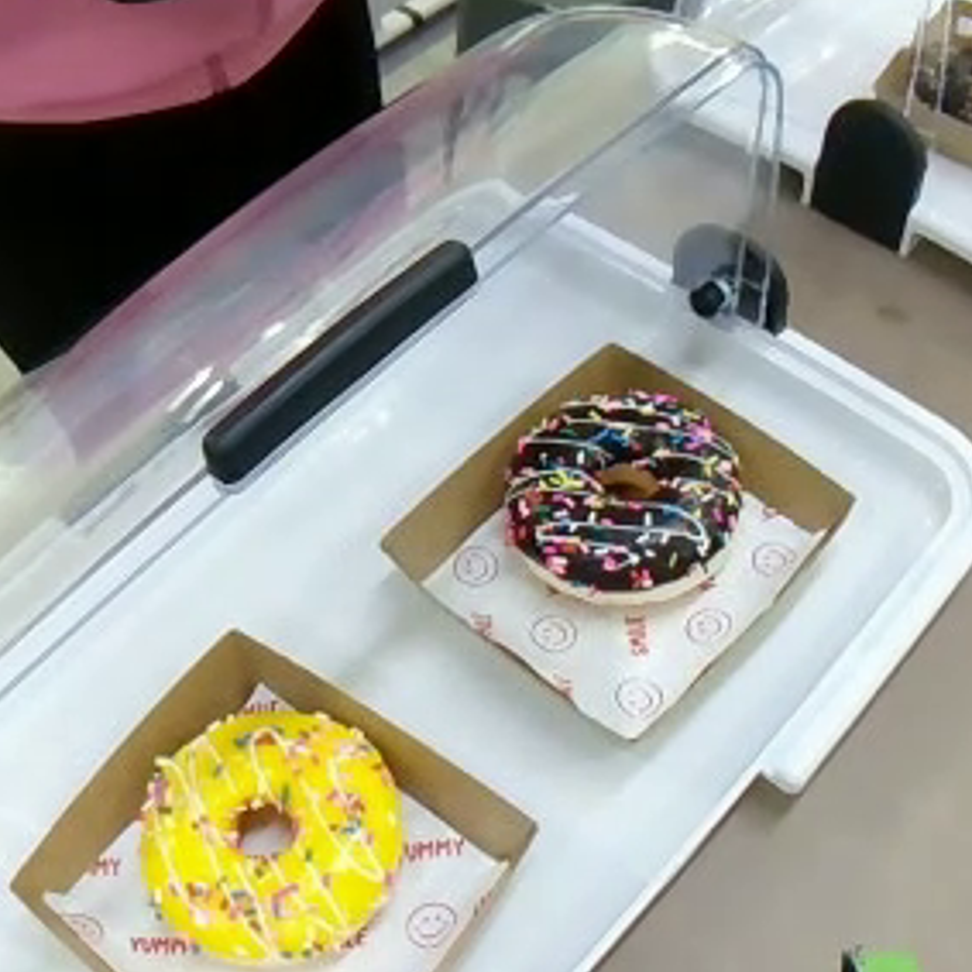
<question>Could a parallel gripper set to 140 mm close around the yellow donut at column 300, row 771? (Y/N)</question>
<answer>Y</answer>
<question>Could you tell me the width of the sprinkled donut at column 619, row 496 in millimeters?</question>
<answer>roughly 91 mm</answer>
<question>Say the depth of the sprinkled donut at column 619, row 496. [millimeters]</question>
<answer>roughly 473 mm</answer>
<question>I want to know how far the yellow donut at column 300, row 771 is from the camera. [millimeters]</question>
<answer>roughly 429 mm</answer>
